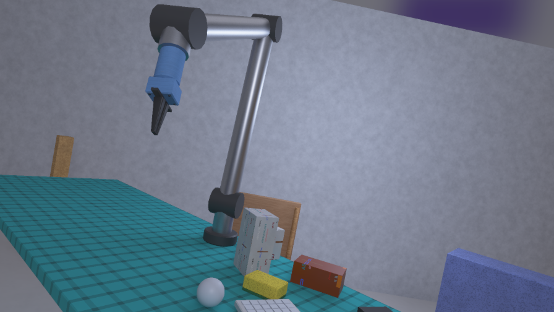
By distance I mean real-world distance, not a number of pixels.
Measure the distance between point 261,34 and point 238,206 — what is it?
0.561 m

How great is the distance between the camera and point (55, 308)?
195.2cm

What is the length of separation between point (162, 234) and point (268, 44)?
0.718m

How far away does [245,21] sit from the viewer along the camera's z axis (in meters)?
0.972

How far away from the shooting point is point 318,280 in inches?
34.60

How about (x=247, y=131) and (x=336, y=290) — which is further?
(x=247, y=131)

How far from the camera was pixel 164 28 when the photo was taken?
0.719 metres

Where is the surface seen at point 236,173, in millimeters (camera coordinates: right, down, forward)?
(-132, 58, 1109)

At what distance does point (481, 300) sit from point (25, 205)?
196.4 centimetres

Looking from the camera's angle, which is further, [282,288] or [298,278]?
[298,278]

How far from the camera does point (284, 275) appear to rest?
3.098ft

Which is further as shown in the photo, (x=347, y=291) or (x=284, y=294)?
(x=347, y=291)

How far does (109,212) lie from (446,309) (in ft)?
5.435

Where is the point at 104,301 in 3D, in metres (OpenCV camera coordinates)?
(-0.328, 0.275, 0.644)

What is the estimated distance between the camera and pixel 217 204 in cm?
109.3

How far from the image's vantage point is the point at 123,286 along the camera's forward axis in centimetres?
71.4

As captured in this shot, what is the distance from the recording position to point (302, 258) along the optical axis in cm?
93.5
